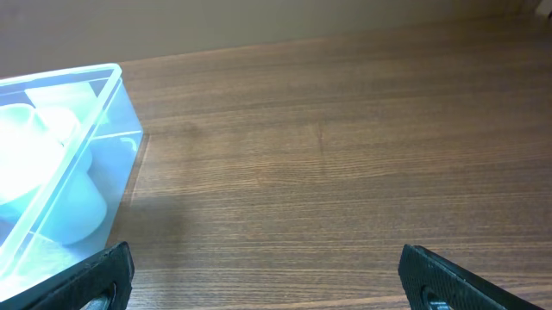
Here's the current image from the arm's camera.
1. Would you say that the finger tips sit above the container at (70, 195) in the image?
No.
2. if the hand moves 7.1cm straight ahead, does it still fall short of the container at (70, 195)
Yes
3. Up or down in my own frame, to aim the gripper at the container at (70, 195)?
You'd move down.
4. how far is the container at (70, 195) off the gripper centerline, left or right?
I'd say 16.9cm left.
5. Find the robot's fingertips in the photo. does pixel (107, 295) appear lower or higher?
In the photo, pixel (107, 295) appears lower than the robot's fingertips.
